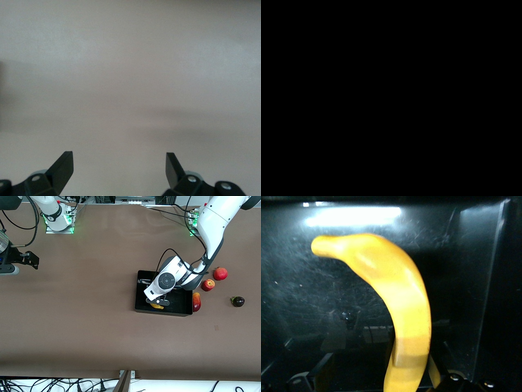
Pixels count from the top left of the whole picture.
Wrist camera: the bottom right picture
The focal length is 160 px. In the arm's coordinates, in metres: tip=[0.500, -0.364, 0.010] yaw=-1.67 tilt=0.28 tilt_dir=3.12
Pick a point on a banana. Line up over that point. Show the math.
Banana: pixel (399, 315)
Going straight down, the gripper lands at: (383, 345)
Offset right in the image ≈ 0.016 m
Offset up in the image ≈ 0.058 m
Image right, in the arm's axes = (cos(yaw), sin(yaw)) = (cos(-1.67), sin(-1.67)) = (-0.099, -0.995)
Image up, in the arm's axes = (-sin(yaw), cos(yaw)) = (0.995, -0.099)
Move = offset right × image right + offset up × image up = 0.016 × (-0.099, -0.995) + 0.058 × (0.995, -0.099) = (0.056, -0.022) m
Goal = tip + move = (0.500, -0.364) + (0.056, -0.022) = (0.556, -0.386) m
Length of the move = √(0.056² + (-0.022)²) = 0.060 m
Lined up to begin with (within 0.02 m)? 0.060 ≥ 0.02, so no
